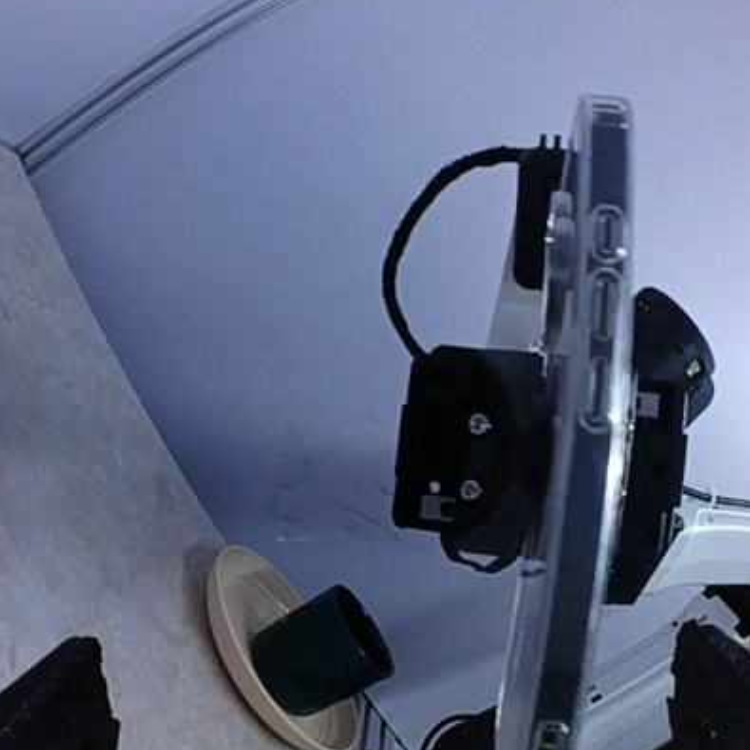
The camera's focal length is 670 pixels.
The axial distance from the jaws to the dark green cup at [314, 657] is 10.1 in.
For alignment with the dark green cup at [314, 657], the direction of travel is left.
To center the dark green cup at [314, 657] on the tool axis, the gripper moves 2.0 in to the left and 13.1 in down.
